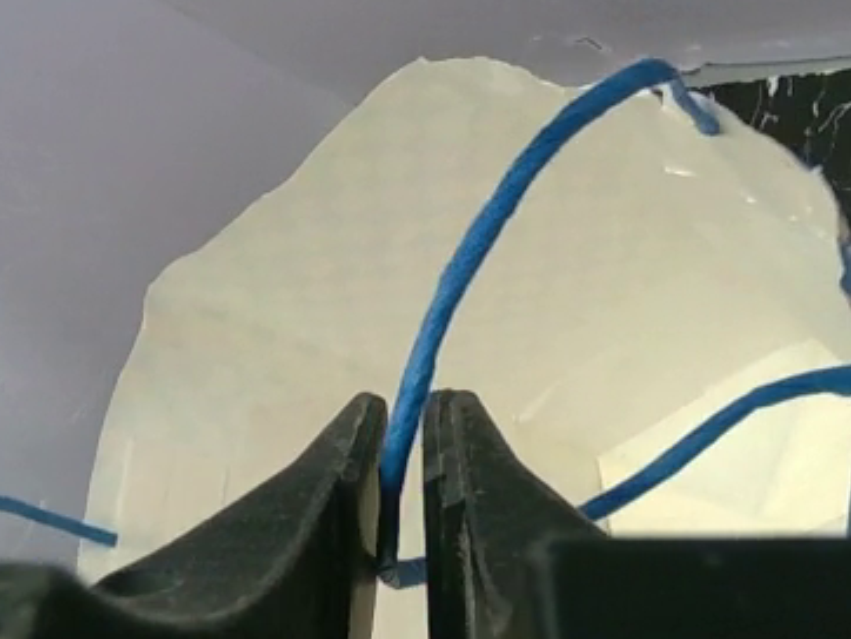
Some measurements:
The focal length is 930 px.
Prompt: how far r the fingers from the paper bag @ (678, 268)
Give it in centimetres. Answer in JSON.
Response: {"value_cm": 25.4}

